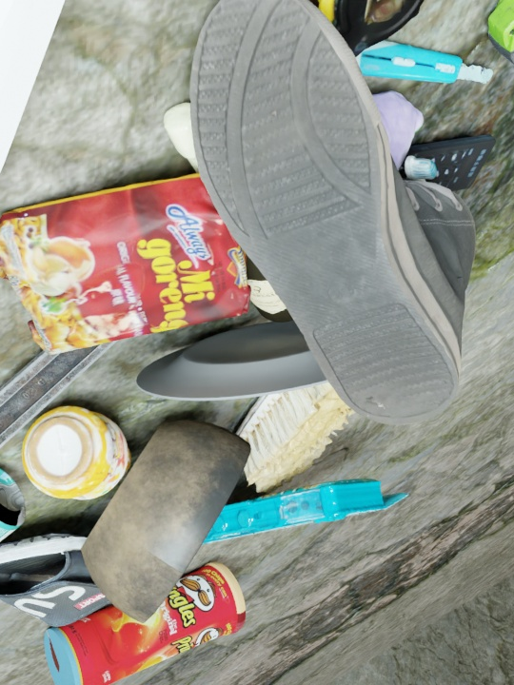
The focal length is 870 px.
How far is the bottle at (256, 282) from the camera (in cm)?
51.9
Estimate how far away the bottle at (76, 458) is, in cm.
62.5
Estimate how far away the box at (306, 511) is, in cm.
86.5
